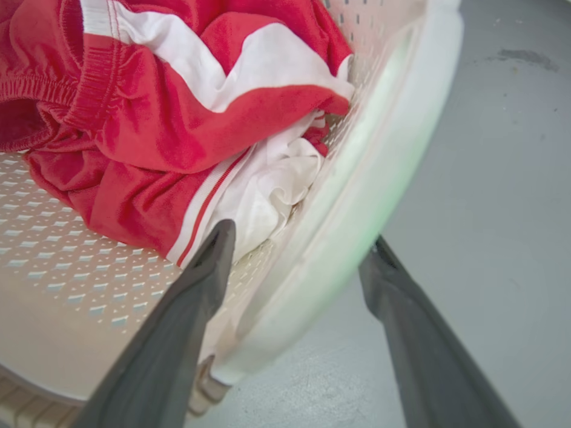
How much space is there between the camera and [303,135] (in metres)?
0.19

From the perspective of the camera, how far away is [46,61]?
192 mm

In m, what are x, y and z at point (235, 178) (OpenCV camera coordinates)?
(-0.031, -0.022, 0.188)

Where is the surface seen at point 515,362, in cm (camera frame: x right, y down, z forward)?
(17.9, 11.6, 22.4)

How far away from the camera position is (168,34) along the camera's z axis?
183 mm

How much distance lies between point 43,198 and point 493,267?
0.34 meters

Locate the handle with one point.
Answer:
(375, 189)

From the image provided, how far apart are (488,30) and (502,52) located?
20 millimetres

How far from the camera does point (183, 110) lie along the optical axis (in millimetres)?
179

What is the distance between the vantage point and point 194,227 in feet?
0.60

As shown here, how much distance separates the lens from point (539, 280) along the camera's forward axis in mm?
222

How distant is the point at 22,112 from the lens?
0.21m

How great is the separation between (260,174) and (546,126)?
223mm

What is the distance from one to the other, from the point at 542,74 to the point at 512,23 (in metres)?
0.05

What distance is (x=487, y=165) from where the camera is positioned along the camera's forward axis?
8.86 inches
